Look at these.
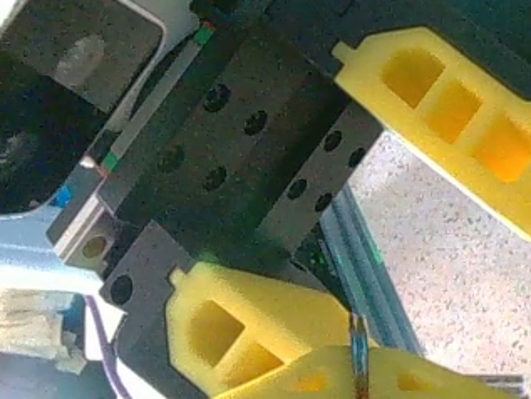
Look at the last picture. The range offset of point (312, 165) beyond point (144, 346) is 4 centimetres.
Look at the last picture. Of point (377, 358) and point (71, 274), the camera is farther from point (71, 274).
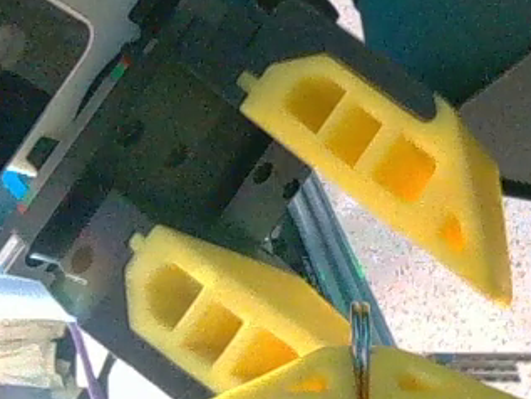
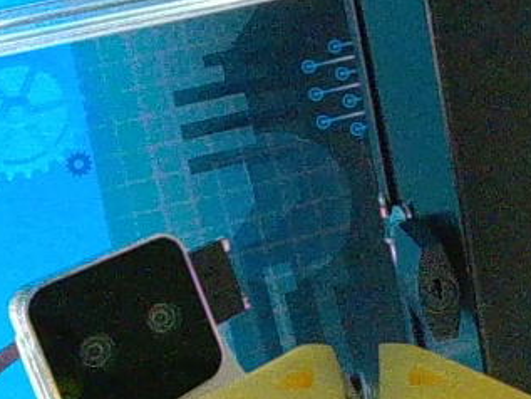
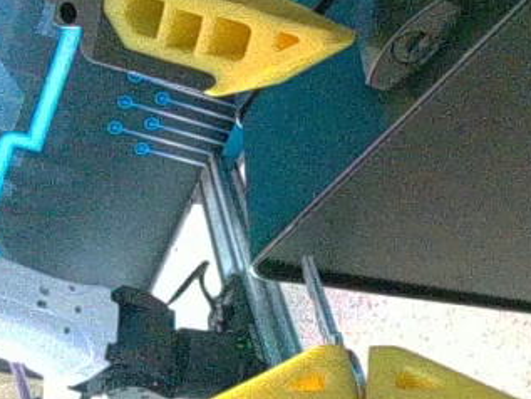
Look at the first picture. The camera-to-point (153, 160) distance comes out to 14 centimetres.
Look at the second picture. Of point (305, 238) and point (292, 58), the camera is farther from point (305, 238).
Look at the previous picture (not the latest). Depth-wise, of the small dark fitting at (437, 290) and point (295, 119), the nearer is the small dark fitting at (437, 290).
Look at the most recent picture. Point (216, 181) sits 82 centimetres from the camera.
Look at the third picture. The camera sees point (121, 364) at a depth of 17 centimetres.
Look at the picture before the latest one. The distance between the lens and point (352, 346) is 78 centimetres.
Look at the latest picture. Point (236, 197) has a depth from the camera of 78 centimetres.
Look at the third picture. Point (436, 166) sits 19 centimetres from the camera.
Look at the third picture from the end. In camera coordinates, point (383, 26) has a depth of 21 centimetres.
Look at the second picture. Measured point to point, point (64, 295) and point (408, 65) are 11 centimetres apart.
